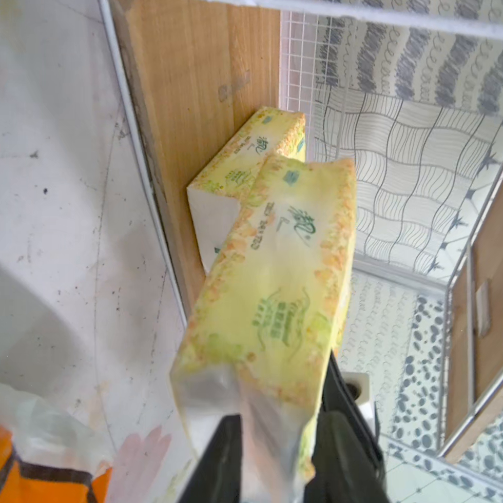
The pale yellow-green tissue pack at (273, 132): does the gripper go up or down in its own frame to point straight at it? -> Move the gripper up.
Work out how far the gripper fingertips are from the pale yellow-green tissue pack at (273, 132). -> 22.7 centimetres from the fingertips.
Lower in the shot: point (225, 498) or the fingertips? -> In the shot, point (225, 498) appears lower than the fingertips.
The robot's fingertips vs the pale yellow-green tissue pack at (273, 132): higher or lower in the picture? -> The robot's fingertips are lower in the picture.
